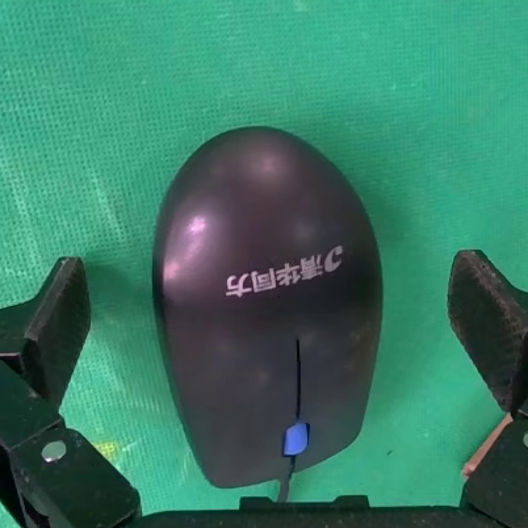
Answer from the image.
**Question:** Tell me the width of the black mouse in the real world. Use metres. Leave out the unit.
**Answer:** 0.057

**Question:** Estimate the physical length of the black mouse from the picture. Use metres. Leave out the unit.
**Answer:** 0.093

**Question:** camera to the black mouse distance pls
Use metres. Leave out the unit.
**Answer:** 0.131

